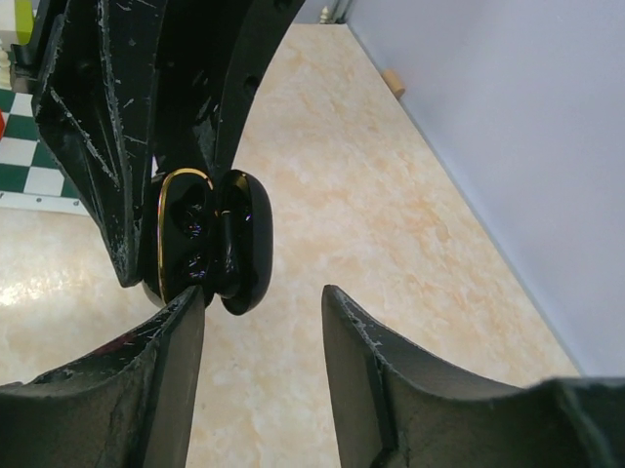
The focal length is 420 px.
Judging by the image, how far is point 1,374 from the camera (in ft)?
1.126

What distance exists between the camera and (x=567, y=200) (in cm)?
59.6

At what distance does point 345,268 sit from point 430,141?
0.336 metres

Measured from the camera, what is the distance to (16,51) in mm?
155

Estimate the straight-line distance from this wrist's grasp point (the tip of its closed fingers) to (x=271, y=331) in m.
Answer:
0.325

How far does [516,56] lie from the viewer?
611 millimetres

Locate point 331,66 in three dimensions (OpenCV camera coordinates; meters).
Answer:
(0.032, -0.293, 0.746)

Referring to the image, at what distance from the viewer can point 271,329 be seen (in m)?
0.461

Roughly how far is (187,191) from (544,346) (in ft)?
1.960

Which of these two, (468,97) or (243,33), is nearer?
(243,33)

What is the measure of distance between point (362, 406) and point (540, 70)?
25.01 inches

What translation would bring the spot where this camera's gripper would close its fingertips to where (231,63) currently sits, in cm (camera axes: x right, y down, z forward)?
(-1.2, -8.4, 0.5)

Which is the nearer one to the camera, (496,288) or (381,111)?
(496,288)

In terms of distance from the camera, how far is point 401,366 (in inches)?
3.18

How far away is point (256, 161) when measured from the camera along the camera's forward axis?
0.572 metres

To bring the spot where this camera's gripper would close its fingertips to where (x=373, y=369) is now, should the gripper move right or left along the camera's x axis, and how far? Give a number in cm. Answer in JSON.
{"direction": "right", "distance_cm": 2.9}

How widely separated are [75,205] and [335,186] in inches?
13.18

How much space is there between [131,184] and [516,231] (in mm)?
641

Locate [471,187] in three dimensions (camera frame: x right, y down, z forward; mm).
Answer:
(255, -75, 709)

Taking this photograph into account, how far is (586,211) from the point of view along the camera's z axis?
0.579 meters

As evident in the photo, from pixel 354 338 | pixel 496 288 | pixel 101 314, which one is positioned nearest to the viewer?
pixel 354 338

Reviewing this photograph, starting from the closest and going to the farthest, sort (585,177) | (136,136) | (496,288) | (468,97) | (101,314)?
(136,136), (101,314), (585,177), (496,288), (468,97)

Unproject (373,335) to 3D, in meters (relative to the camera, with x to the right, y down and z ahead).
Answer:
(0.014, 0.023, 0.098)

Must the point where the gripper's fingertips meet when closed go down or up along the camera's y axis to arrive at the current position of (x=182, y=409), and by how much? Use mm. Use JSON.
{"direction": "down", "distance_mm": 24}

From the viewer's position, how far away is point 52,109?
157 mm

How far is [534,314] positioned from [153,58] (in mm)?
632

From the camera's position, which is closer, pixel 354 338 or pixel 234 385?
pixel 354 338
